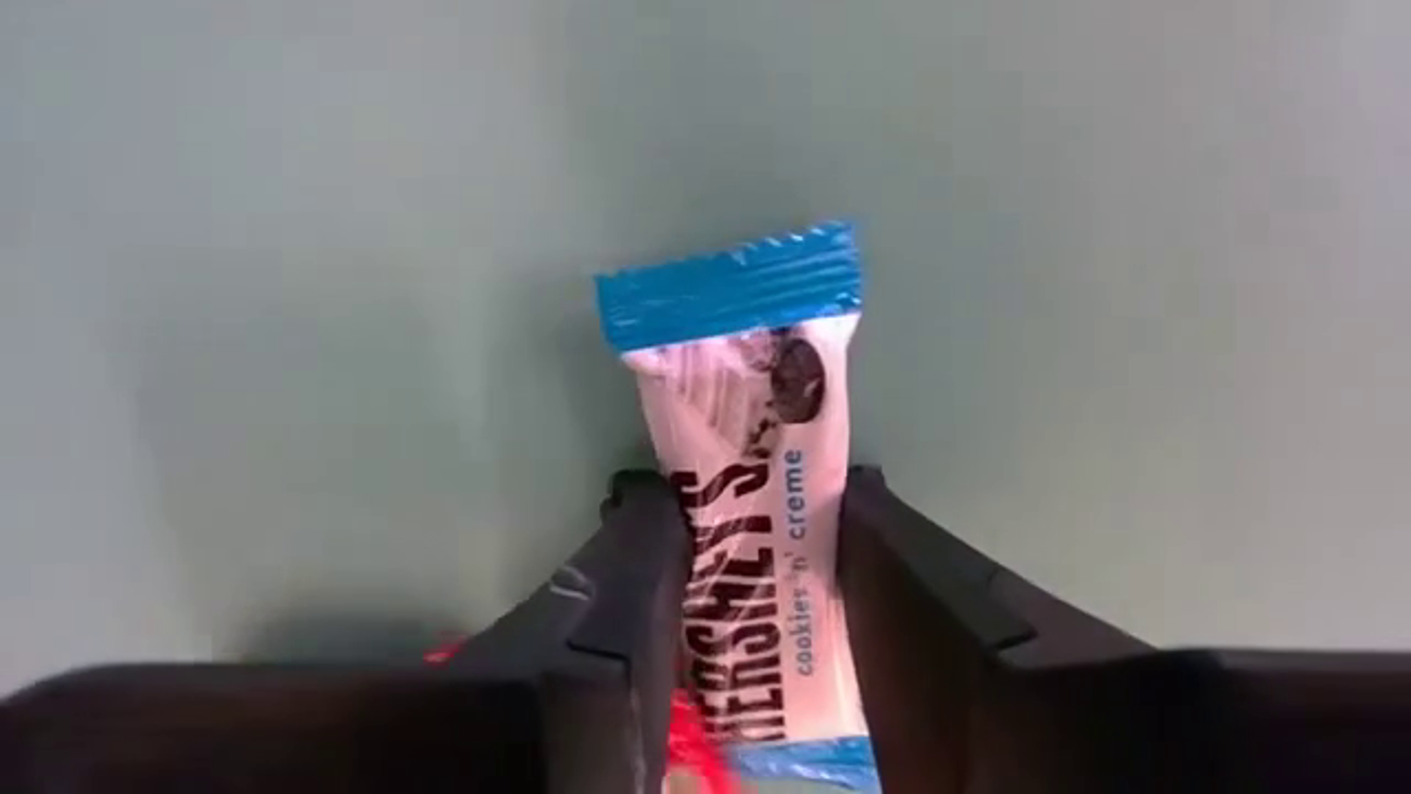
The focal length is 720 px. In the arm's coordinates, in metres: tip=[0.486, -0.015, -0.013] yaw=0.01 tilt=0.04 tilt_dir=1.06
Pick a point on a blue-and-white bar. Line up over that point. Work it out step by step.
Blue-and-white bar: pixel (752, 530)
Going straight down, the gripper lands at: (771, 518)
Gap right in the picture ≈ -0.004 m
Gap up in the picture ≈ 0.006 m
Picture right, in the arm's axes = (cos(yaw), sin(yaw)) = (cos(0.01), sin(0.01)) = (1.000, 0.010)
Picture up, in the arm's axes = (-sin(yaw), cos(yaw)) = (-0.010, 1.000)
Move = gap right × picture right + gap up × picture up = -0.004 × (1.000, 0.010) + 0.006 × (-0.010, 1.000) = (-0.004, 0.006) m
Target = tip + move = (0.486, -0.015) + (-0.004, 0.006) = (0.482, -0.009) m
Distance to move = √((-0.004)² + 0.006²) = 0.007 m
Lined up before moving (within 0.02 m)? 0.007 < 0.02, so yes
